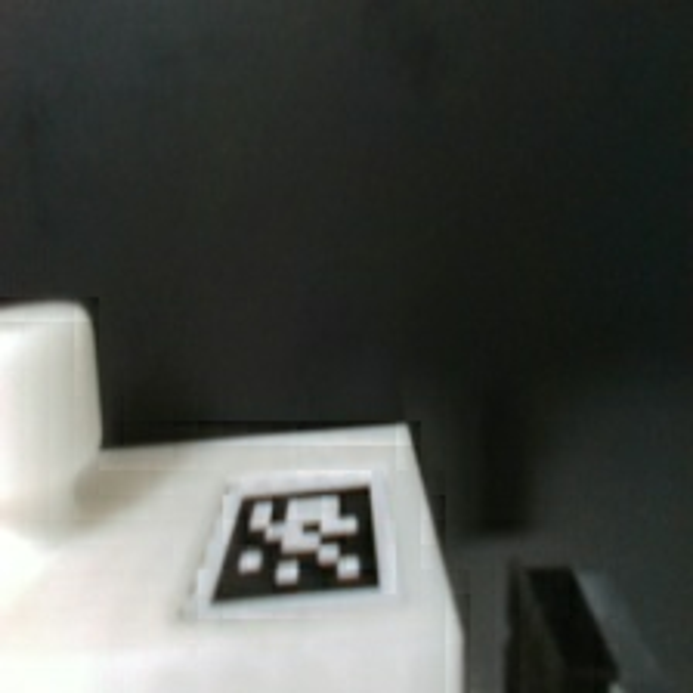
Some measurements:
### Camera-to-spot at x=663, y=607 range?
10.2 centimetres.

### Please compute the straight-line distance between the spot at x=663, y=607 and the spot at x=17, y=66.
13.8 centimetres.

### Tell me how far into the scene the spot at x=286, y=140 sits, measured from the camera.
8.8 centimetres.

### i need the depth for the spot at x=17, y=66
8.6 centimetres.

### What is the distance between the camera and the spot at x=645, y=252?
9.2 centimetres.

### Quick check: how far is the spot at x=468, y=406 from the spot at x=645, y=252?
3.7 centimetres.

